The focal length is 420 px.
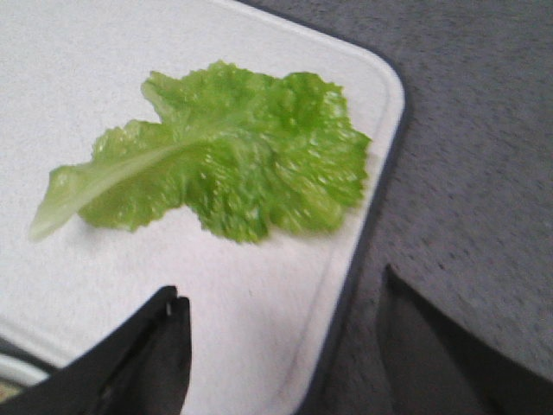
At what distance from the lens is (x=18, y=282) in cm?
19.7

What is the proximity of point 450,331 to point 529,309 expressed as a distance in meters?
0.170

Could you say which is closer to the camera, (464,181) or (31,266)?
(31,266)

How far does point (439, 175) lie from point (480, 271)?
0.059 meters

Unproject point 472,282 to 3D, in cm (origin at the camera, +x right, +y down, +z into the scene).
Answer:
(10.4, 4.4, 22.4)

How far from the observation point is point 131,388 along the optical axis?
0.077 meters

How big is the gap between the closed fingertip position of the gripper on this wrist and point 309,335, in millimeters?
89

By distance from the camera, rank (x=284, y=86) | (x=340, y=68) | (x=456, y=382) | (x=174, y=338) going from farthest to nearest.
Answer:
(x=340, y=68) → (x=284, y=86) → (x=174, y=338) → (x=456, y=382)

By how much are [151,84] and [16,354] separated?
14.7cm

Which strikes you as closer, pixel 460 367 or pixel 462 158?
pixel 460 367

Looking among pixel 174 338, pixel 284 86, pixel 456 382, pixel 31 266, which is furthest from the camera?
pixel 284 86

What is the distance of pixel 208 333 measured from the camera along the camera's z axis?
19.5cm

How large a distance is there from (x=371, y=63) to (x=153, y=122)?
0.479 ft

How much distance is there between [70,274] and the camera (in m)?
0.201

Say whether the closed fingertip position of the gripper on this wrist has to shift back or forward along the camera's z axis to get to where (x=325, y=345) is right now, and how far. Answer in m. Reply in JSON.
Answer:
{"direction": "forward", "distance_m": 0.082}

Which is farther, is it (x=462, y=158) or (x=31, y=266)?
(x=462, y=158)

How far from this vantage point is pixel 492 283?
0.226 meters

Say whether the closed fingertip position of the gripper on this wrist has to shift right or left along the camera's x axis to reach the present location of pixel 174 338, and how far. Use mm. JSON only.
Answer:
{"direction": "left", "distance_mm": 27}

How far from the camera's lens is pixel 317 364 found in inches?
7.62

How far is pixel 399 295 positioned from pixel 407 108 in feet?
0.653

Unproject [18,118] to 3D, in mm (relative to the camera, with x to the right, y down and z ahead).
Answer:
(-141, -43, 237)

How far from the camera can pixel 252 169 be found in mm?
209

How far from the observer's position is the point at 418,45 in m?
0.301

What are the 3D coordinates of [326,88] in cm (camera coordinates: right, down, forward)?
(3.1, -6.4, 25.0)

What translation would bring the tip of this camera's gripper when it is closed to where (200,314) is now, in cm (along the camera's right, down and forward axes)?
(-3.7, 2.2, 8.2)

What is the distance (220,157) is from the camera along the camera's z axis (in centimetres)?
21.4
